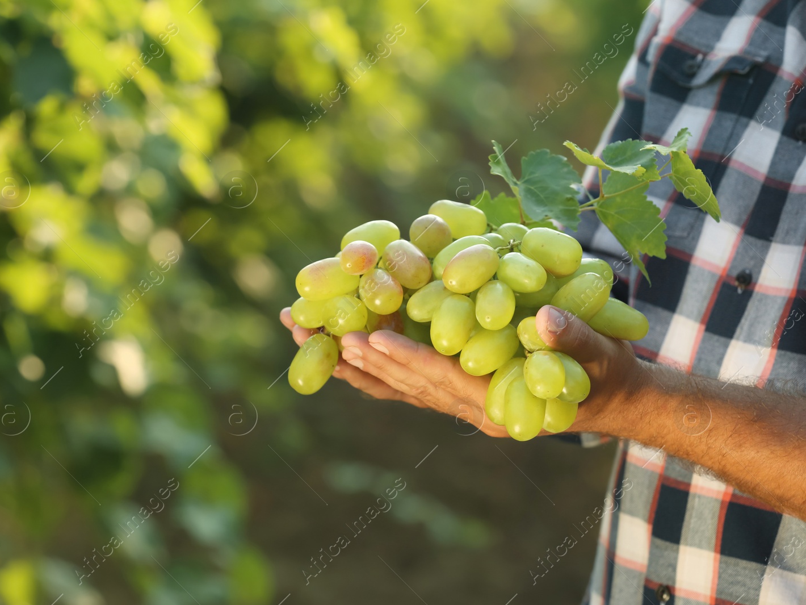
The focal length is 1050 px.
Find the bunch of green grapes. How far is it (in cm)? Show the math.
Location: (465, 306)
Edges: (297, 279), (642, 336)
Size in the image = √((642 - 297)² + (336 - 279)²) = 350 px
Real size ≈ 18.5 cm
Depth = focal length · real size / size in the image = 1050 · 18.5 / 350 = 55.5 cm
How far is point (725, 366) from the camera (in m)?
0.700
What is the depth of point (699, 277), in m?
0.718
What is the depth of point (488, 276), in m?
0.538
